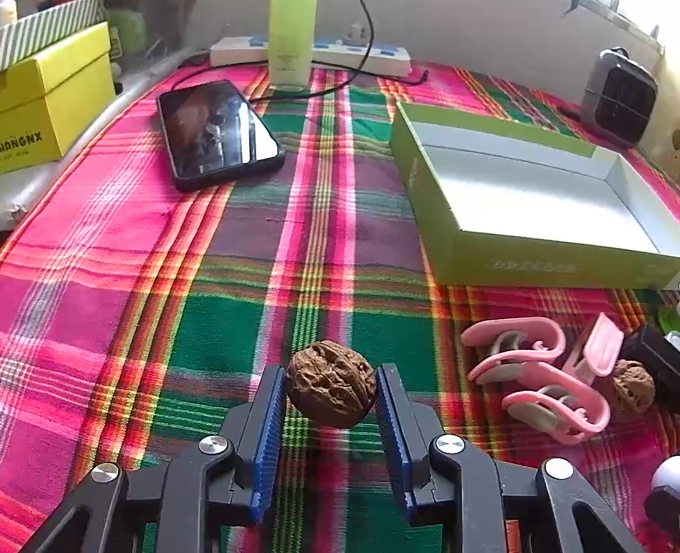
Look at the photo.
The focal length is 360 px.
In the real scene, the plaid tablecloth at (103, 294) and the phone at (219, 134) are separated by 143mm, point to point.
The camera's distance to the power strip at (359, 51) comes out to 396mm.
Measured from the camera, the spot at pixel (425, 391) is 139mm away.
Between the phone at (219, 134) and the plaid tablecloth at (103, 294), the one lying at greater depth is the phone.
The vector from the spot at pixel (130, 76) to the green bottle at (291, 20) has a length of 257mm.
